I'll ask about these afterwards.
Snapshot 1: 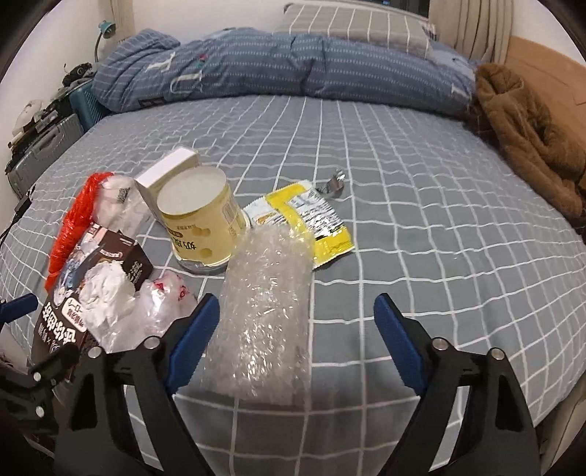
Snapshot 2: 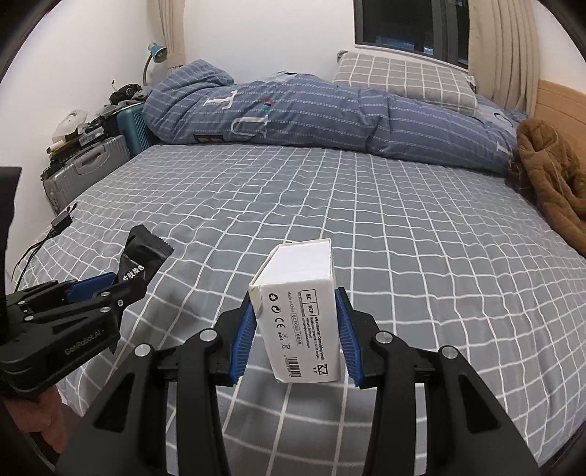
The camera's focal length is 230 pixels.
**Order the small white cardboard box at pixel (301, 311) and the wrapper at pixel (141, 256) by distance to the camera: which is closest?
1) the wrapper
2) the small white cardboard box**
2

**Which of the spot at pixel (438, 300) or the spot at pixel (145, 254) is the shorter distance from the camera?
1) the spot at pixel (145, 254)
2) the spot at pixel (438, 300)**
1

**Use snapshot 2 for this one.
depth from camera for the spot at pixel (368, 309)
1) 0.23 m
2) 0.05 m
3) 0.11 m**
1

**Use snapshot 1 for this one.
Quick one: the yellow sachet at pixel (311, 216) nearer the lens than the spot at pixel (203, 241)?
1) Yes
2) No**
2

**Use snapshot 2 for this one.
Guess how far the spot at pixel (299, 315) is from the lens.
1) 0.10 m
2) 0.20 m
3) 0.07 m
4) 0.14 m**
1

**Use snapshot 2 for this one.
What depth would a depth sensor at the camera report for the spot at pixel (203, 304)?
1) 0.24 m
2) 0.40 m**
1

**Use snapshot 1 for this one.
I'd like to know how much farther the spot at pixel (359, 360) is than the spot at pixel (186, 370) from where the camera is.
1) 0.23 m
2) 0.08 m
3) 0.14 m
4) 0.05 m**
2

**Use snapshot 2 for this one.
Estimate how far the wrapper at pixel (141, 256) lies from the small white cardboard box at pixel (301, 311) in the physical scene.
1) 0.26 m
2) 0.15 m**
2

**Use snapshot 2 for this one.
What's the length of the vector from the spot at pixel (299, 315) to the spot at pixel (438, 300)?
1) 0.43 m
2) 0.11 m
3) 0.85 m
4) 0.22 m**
4

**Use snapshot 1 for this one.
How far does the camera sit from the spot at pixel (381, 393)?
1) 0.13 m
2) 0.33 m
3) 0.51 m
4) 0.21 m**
1

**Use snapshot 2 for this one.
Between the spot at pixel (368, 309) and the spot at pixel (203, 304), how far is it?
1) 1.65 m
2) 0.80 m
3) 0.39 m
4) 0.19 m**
4

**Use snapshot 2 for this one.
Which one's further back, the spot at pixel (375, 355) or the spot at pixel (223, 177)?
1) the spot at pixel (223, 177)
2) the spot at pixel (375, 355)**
1

